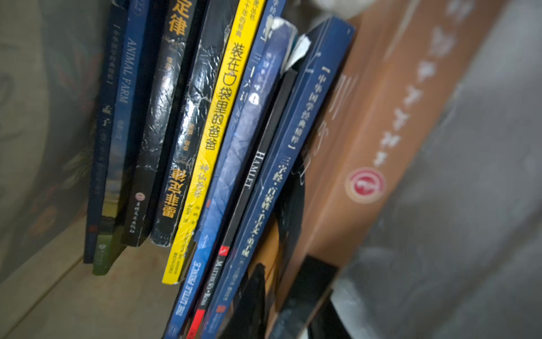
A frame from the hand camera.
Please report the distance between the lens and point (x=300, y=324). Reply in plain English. Somewhere near 65 millimeters.
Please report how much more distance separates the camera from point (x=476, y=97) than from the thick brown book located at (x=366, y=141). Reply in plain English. Roughly 40 millimeters.
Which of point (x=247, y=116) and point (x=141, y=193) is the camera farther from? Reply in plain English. The more distant is point (x=141, y=193).
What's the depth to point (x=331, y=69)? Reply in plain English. Point (x=331, y=69) sits about 79 millimeters away.
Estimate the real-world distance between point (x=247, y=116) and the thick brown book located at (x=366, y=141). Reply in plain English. It comes to 65 millimeters.
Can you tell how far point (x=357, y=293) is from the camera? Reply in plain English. It's about 119 millimeters away.
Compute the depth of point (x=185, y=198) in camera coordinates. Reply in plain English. Roughly 126 millimeters.
